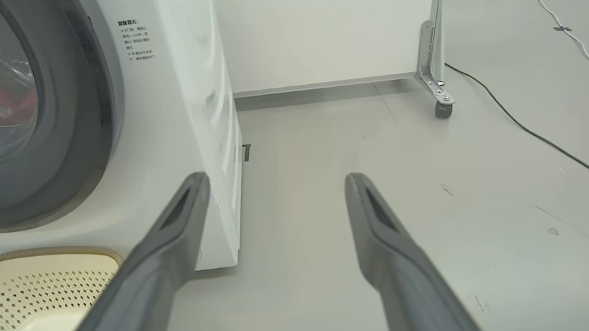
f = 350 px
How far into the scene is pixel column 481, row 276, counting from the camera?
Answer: 57.0 centimetres
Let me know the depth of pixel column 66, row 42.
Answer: 32.2 centimetres
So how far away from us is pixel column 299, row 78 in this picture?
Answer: 102.8 centimetres
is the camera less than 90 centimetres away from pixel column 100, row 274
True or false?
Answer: True
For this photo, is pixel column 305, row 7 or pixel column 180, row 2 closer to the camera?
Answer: Pixel column 180, row 2
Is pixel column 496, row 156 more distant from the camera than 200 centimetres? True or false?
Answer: False
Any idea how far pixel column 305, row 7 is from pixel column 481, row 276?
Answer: 73.8 centimetres
